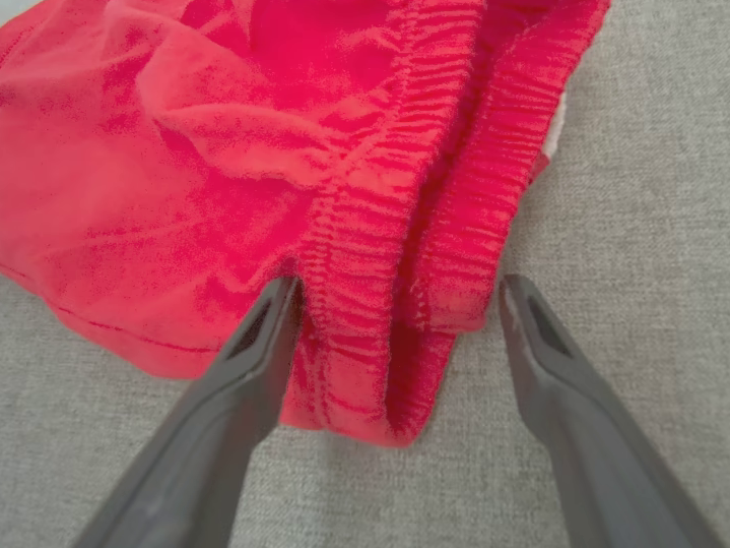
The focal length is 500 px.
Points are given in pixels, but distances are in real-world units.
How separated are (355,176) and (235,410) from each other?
4.6 centimetres

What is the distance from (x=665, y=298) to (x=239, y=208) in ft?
0.331

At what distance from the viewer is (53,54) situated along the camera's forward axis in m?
0.203

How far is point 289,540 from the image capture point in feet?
0.390

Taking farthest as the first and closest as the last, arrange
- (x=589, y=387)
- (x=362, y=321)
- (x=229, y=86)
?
(x=229, y=86)
(x=362, y=321)
(x=589, y=387)

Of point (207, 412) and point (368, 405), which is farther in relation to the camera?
point (368, 405)

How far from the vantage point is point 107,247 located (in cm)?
14.2

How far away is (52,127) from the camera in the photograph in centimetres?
17.3

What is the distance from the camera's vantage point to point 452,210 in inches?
4.06

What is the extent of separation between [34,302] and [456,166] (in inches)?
5.87

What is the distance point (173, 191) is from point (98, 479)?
0.079 m

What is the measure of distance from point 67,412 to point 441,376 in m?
0.110

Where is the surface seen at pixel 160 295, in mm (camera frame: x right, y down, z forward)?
(-51, 5, 133)

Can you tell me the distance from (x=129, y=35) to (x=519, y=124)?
138 mm

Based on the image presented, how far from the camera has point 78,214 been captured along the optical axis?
148 millimetres

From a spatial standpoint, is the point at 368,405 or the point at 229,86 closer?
the point at 368,405

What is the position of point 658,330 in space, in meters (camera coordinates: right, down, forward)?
(0.064, 0.013, 0.104)

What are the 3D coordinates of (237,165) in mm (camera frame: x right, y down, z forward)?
(-29, -25, 115)

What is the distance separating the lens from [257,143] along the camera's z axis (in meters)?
0.115

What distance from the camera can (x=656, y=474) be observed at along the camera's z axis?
6.2 centimetres

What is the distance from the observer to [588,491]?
0.213 ft

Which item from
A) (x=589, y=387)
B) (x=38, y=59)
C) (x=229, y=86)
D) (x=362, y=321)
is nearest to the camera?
(x=589, y=387)

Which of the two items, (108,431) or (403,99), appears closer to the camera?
(403,99)
